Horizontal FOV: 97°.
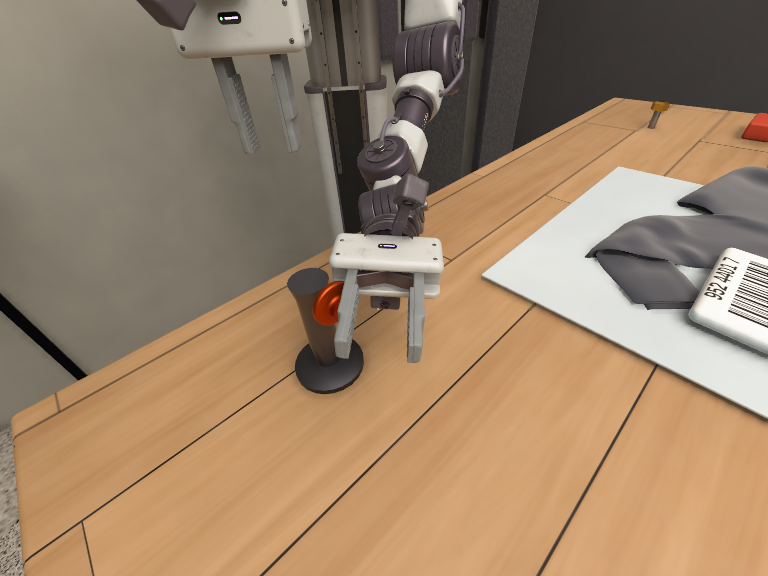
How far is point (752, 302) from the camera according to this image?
44.6 centimetres

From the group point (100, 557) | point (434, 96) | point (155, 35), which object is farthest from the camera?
point (155, 35)

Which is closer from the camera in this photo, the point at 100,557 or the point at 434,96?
the point at 100,557

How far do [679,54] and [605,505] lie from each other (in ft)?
7.546

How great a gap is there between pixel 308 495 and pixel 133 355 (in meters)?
0.336

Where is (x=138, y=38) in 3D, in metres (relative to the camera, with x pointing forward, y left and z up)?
(1.002, 0.719, 0.730)

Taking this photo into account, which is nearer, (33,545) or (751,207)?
(33,545)

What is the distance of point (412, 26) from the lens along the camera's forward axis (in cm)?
54.1

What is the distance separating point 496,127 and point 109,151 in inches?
80.40

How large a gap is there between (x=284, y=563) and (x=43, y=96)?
50.81 inches

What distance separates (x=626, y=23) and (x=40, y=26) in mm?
2418

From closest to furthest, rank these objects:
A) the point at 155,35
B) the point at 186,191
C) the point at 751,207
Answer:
the point at 751,207 < the point at 155,35 < the point at 186,191

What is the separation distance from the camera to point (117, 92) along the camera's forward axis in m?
1.023

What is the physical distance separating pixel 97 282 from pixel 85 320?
15.4 cm

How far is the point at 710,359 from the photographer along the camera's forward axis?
0.415 m

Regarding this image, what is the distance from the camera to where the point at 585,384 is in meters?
0.409

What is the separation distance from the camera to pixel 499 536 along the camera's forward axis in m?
0.301

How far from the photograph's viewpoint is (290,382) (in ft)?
1.429

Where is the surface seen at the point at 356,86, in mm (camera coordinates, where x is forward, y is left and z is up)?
(850, 68, 500)

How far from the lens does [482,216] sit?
71.8 cm

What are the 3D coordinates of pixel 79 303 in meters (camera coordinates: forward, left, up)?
(1.197, 1.064, -0.054)

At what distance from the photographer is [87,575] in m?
0.298

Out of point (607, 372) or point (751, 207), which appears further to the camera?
point (751, 207)
